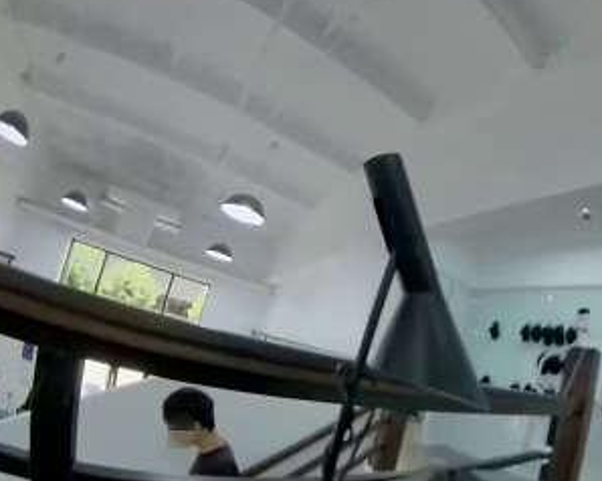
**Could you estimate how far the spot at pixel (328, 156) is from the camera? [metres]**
around 4.62 m

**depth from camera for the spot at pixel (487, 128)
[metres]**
around 2.23 m

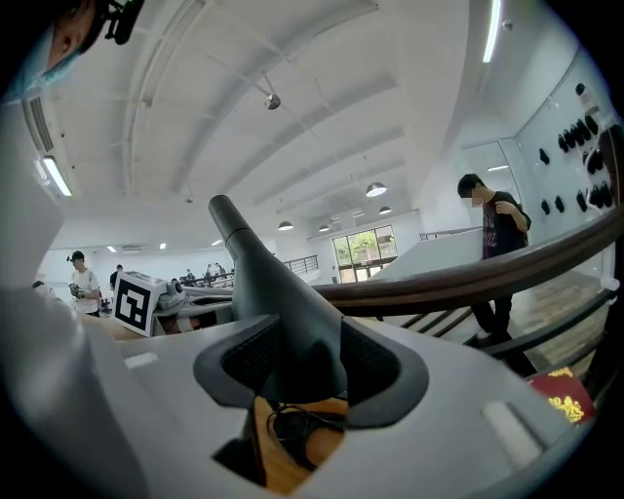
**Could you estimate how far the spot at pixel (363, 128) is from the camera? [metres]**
around 2.84 m

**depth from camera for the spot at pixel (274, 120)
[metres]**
around 2.38 m

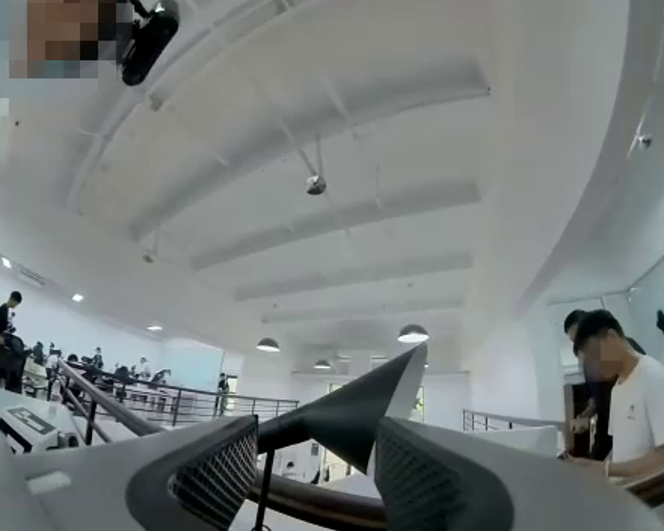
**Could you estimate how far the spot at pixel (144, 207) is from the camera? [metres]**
around 3.22 m

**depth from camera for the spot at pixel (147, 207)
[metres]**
around 3.23 m

